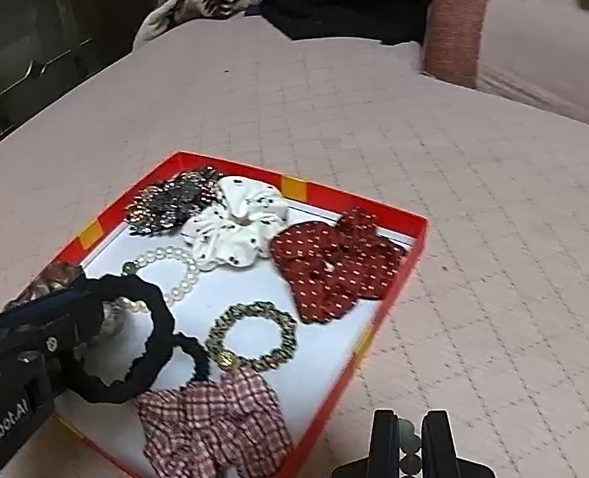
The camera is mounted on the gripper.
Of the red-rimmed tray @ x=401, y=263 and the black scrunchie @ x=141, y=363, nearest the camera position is the black scrunchie.
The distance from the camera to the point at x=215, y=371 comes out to 0.296 m.
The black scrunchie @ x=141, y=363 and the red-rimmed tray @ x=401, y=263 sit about 0.206 m from each other.
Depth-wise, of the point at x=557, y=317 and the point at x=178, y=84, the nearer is the point at x=557, y=317.
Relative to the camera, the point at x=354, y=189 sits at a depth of 0.441 m.
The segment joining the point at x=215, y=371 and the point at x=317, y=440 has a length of 0.080 m.
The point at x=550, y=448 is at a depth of 0.234 m.
